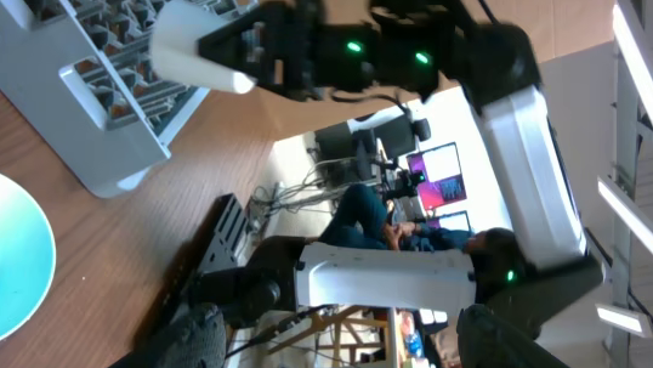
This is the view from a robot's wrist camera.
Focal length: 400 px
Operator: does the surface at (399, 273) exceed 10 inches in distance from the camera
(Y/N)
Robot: Y
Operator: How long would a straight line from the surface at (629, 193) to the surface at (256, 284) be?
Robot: 147 inches
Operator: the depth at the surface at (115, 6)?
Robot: 19 inches
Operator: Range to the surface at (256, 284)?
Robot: 18 inches
